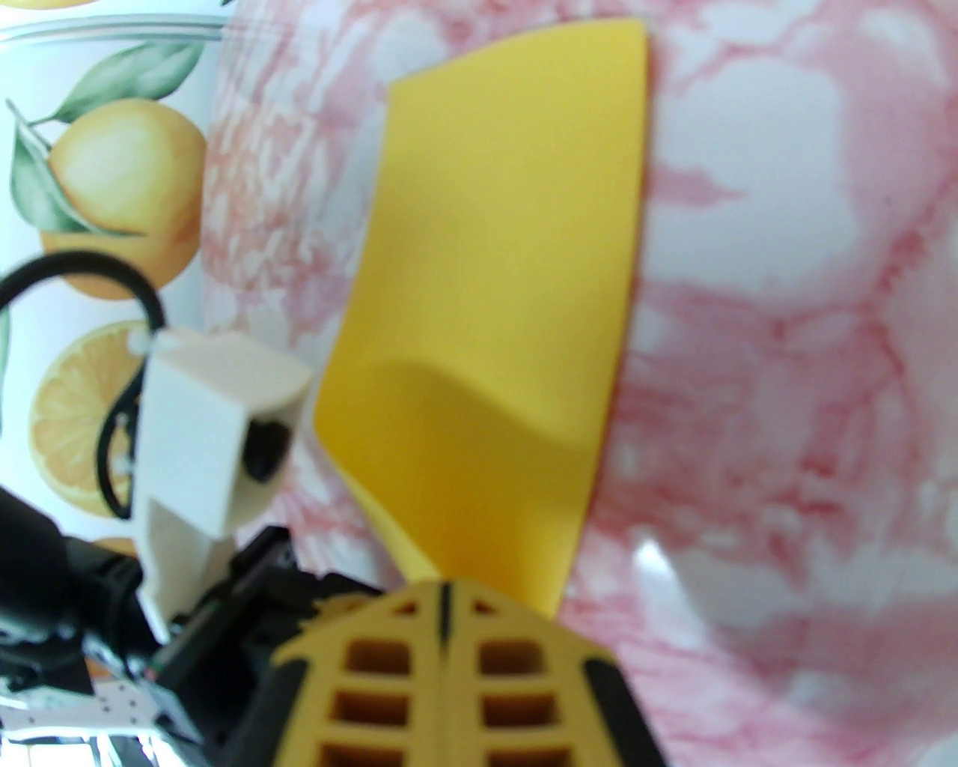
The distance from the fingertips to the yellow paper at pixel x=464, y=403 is 0.058 meters.
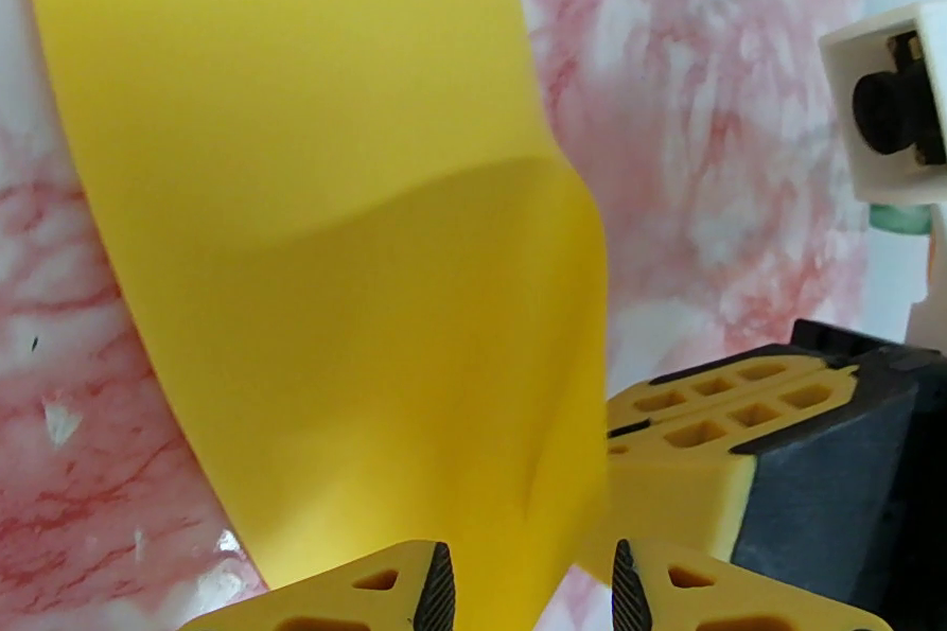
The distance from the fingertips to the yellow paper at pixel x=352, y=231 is 0.052 meters.
